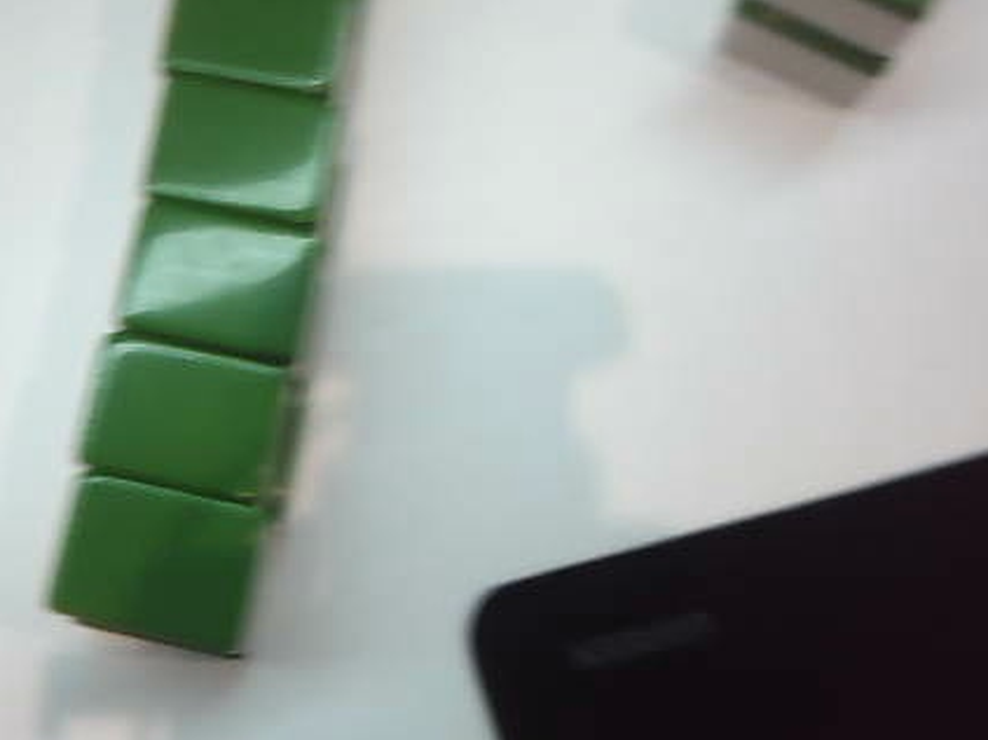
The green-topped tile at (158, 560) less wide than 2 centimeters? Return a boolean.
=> false
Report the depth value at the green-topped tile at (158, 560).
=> 23.2 centimeters
